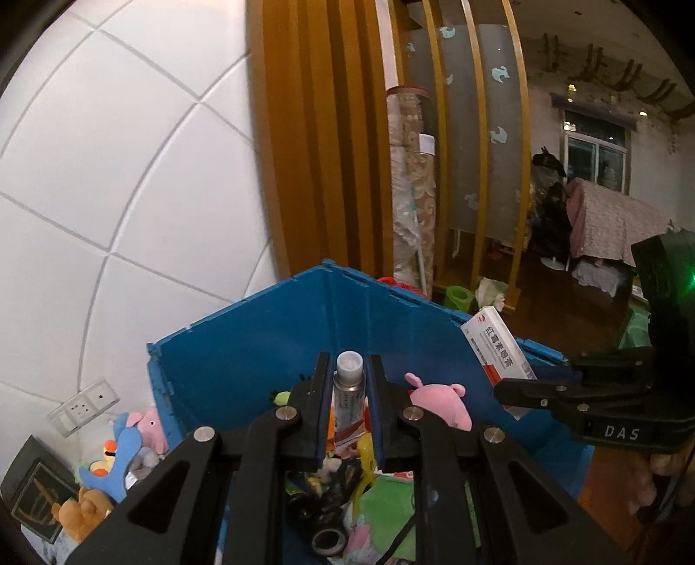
Give me the range from the camera to pixel (361,456). 0.381 metres
How much larger is the depth of pixel (223,119) than that of pixel (440,371)? 0.110 metres
please estimate depth for pixel (254,204) 0.705 metres
How far is pixel (517,367) from where the picture was taken? 0.179 metres
does pixel (331,67) exceed 0.3 metres in distance from the camera yes
From this vantage point, how far off is pixel (273,447)? 0.067 metres
In three-dimensional space, how far apart are pixel (223,119) and pixel (517,367)? 0.782 metres
Q: distance between pixel (331,67) and pixel (440,371)? 0.810 metres
